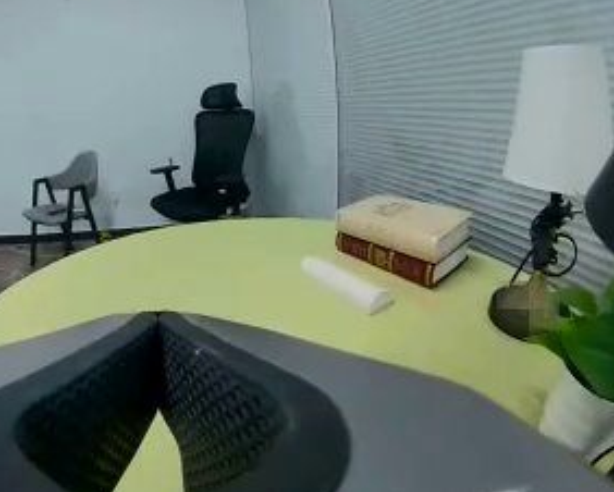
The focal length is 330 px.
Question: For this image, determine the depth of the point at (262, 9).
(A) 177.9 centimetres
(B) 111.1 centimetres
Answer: A

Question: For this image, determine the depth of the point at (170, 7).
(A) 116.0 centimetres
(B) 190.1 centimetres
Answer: B

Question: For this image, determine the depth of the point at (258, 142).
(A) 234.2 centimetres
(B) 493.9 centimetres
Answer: A

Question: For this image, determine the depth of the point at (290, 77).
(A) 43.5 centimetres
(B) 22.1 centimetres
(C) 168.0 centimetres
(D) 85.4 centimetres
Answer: C

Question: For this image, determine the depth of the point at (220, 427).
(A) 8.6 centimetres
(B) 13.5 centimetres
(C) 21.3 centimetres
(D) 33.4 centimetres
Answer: A

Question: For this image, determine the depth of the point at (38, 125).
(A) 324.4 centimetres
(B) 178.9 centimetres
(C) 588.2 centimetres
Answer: B

